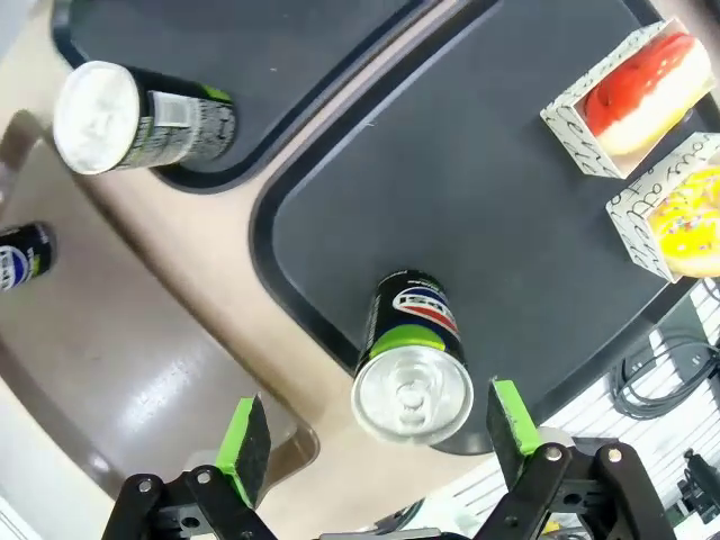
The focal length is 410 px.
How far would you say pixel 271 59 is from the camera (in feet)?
0.77

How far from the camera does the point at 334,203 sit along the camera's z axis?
0.855ft

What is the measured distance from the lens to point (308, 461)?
0.964 feet

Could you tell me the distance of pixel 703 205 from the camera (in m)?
0.17

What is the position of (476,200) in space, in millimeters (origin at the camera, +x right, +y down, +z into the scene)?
(75, -48, 252)

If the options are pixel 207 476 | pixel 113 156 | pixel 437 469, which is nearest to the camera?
pixel 207 476

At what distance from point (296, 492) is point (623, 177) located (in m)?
0.36

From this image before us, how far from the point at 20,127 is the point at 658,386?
0.77 m

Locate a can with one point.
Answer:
(134, 113)

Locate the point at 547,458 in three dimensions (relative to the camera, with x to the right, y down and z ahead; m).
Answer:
(0.047, 0.046, 0.088)

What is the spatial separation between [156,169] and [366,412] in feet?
0.72

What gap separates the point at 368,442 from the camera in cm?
31.5

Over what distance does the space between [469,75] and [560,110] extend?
0.207 feet

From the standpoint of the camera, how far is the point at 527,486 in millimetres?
79

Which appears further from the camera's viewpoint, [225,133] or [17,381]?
[17,381]

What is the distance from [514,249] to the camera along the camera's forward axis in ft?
0.85

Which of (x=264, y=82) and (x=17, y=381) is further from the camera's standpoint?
(x=17, y=381)

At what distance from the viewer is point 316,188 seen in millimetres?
259
